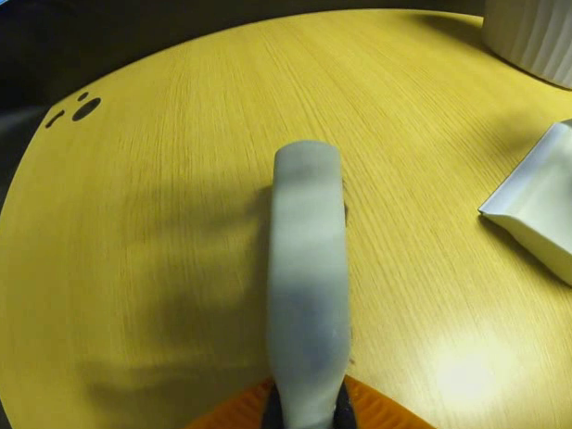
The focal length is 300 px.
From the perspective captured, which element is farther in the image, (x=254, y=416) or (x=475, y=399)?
(x=475, y=399)

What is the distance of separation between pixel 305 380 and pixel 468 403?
0.12 metres

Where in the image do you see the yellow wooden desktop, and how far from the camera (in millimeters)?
(154, 280), 201 millimeters

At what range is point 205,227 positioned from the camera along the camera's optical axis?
0.22 m

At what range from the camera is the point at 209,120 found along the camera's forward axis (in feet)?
0.92

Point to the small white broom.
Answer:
[307,271]

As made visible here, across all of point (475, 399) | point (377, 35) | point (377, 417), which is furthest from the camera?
point (377, 35)

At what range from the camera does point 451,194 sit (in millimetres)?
198

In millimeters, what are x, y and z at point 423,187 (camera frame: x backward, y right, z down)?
(-205, 102, -25)

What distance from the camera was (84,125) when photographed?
1.103ft

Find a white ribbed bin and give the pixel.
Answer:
(544, 15)

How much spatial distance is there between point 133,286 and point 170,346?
0.201ft

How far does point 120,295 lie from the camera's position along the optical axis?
0.650 feet

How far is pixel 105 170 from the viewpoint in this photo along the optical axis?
0.900ft

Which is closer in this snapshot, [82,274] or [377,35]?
[82,274]

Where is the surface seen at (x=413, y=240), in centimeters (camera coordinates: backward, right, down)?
(-18.5, 8.5, 1.8)

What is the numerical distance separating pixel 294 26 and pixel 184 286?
448mm

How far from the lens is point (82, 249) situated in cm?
22.6

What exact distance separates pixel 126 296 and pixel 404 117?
293 millimetres

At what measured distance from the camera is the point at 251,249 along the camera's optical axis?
201 millimetres
